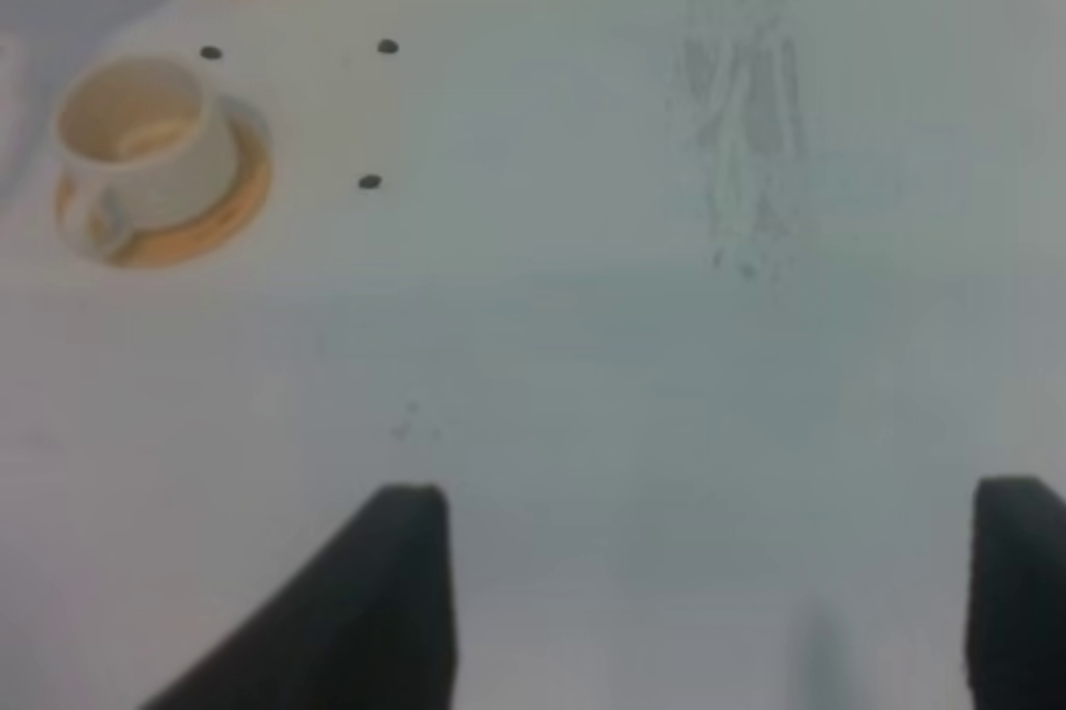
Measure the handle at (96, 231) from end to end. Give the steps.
Physical span: about 2.4 cm
Edge pixels: (75, 194), (110, 255)
Span in the image = sqrt((110 - 75)^2 + (255 - 194)^2) = 70 px
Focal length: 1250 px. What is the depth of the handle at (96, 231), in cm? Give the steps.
Depth = focal length * physical span / span in the image = 1250 * 2.4 / 70 = 42.9 cm
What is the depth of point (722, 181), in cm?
46.1
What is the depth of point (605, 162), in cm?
46.7
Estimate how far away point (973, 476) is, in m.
0.384
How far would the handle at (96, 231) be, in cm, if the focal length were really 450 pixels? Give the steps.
Depth = focal length * physical span / span in the image = 450 * 2.4 / 70 = 15.4 cm
